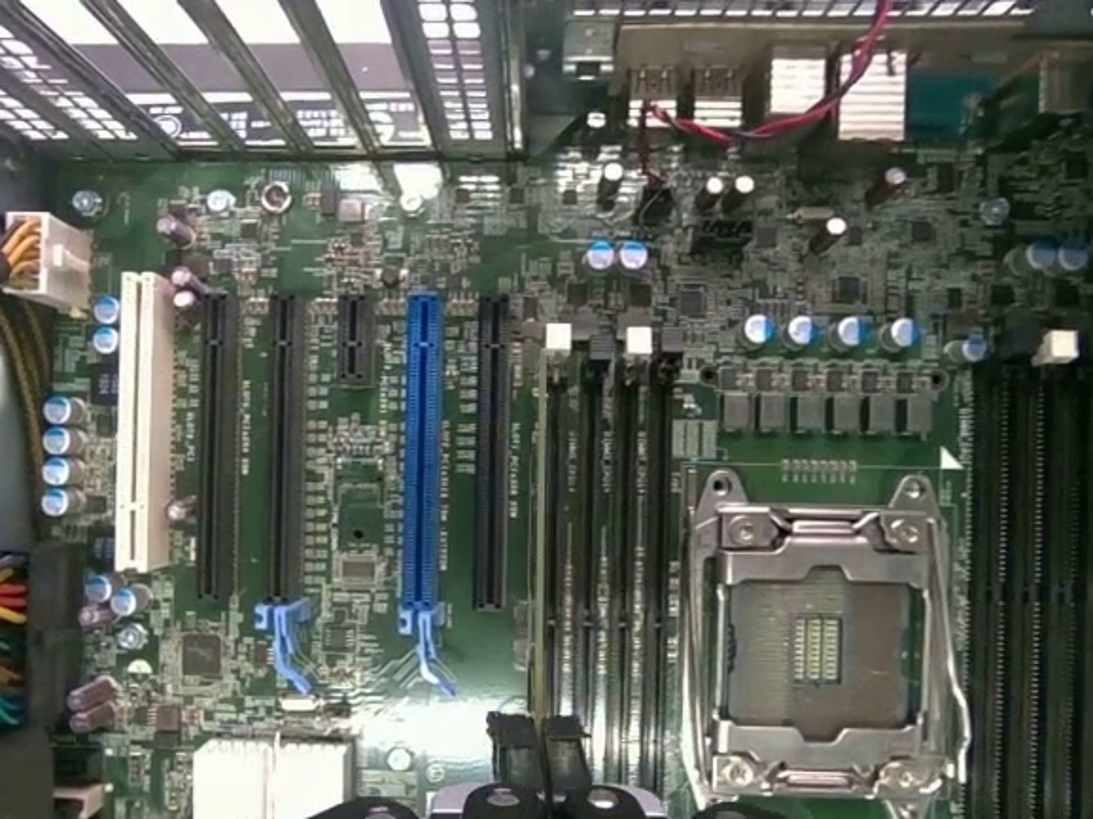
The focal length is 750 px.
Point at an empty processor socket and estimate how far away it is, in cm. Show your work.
Pixel: (817, 645)
Edges: (823, 796), (832, 505)
Span in the image = √((832 − 823)² + (796 − 505)²) = 291 px
True span ≈ 8.4 cm
Distance from the camera = focal length × true span ÷ span in the image = 750 × 8.4 ÷ 291 = 21.6 cm
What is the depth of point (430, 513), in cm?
21.6
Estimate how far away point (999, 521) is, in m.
0.213
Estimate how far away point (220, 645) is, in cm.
22.4
